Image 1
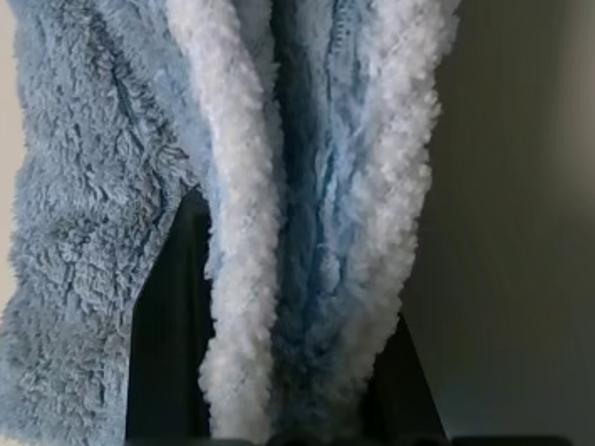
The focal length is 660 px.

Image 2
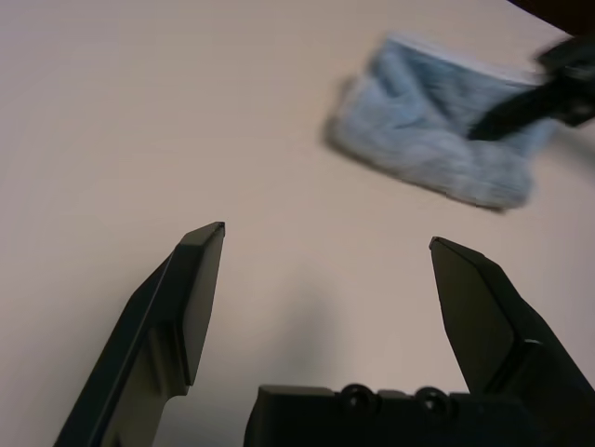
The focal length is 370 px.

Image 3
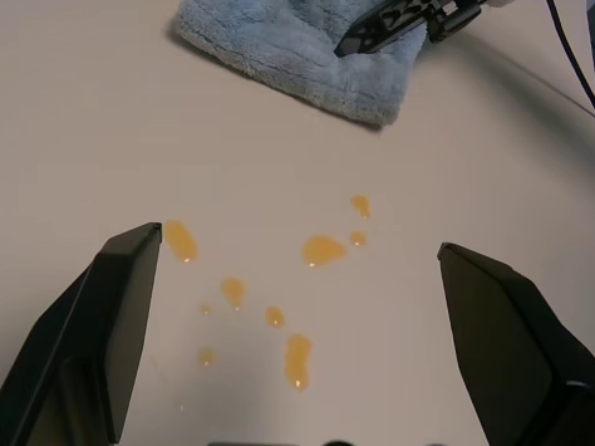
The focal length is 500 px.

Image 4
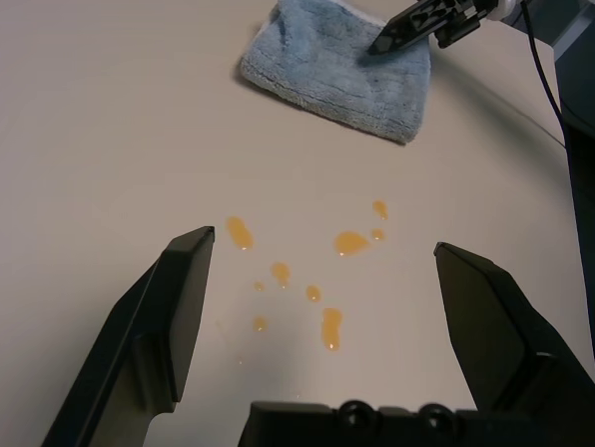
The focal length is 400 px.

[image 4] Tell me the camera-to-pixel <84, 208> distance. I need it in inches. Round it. It's roughly 9 inches from the lens.
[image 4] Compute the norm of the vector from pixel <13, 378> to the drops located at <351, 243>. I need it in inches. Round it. Roughly 8 inches.
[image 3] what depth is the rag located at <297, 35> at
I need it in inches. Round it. 13 inches, roughly.
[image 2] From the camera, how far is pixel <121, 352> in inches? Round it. Maybe 3 inches.
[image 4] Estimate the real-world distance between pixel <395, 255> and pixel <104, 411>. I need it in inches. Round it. I get 9 inches.
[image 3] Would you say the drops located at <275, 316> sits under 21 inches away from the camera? yep
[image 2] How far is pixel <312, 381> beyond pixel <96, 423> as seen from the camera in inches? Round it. Around 5 inches deeper.
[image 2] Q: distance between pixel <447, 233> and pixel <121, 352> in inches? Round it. Around 9 inches, point to point.
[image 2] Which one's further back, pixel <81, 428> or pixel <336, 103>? Farther: pixel <336, 103>
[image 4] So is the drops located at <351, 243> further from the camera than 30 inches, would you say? nope
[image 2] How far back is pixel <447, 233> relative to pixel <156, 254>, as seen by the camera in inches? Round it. It's 2 inches farther away.
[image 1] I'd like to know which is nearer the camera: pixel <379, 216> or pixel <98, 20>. Should be pixel <379, 216>.
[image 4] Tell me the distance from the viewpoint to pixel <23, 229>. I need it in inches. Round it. Its depth is about 8 inches.
